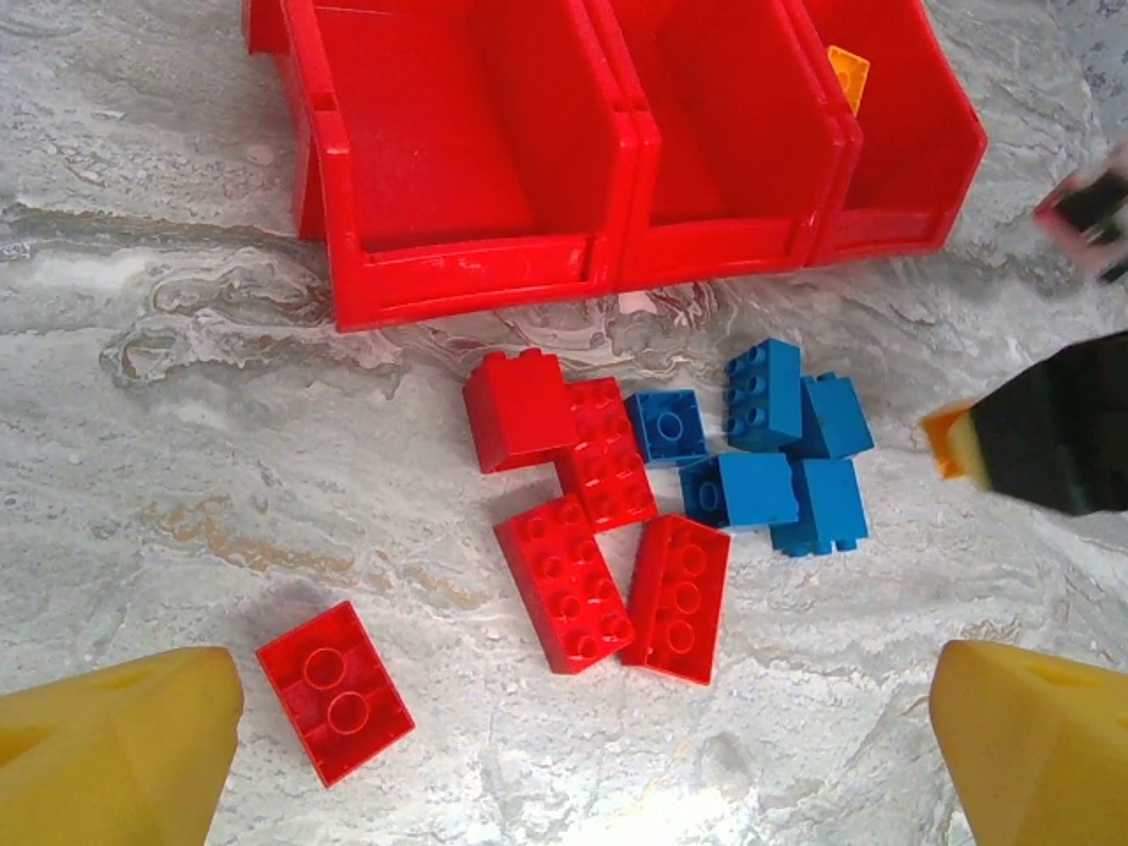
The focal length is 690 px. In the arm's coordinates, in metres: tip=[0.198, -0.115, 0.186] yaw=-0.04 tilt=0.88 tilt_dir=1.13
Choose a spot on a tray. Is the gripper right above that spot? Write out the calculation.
Tray: pixel (459, 282)
Where the gripper would land: (383, 676)
Error right in the picture: about 0.013 m
Error up in the picture: about 0.144 m
Picture right, in the arm's axes = (cos(yaw), sin(yaw)) = (cos(-0.04), sin(-0.04)) = (0.999, -0.040)
Picture up, in the arm's axes = (-sin(yaw), cos(yaw)) = (0.040, 0.999)
Move = error right * picture right + error up * picture up = 0.013 * (0.999, -0.040) + 0.144 * (0.040, 0.999) = (0.019, 0.143) m
New position = tip + move = (0.198, -0.115) + (0.019, 0.143) = (0.217, 0.028) m
Distance to move = sqrt(0.019^2 + 0.143^2) = 0.144 m
Lined up (within 0.02 m)? 0.144 >= 0.02, so no
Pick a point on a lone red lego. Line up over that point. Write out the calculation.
Lone red lego: pixel (335, 691)
Where the gripper would land: (383, 676)
Error right in the picture: about -0.014 m
Error up in the picture: about -0.005 m
Picture right, in the arm's axes = (cos(yaw), sin(yaw)) = (cos(-0.04), sin(-0.04)) = (0.999, -0.040)
Picture up, in the arm's axes = (-sin(yaw), cos(yaw)) = (0.040, 0.999)
Move = error right * picture right + error up * picture up = -0.014 * (0.999, -0.040) + (-0.005) * (0.040, 0.999) = (-0.014, -0.004) m
New position = tip + move = (0.198, -0.115) + (-0.014, -0.004) = (0.184, -0.119) m
Distance to move = sqrt((-0.014)^2 + (-0.004)^2) = 0.015 m
Lined up to begin with (within 0.02 m)? 0.015 < 0.02, so yes
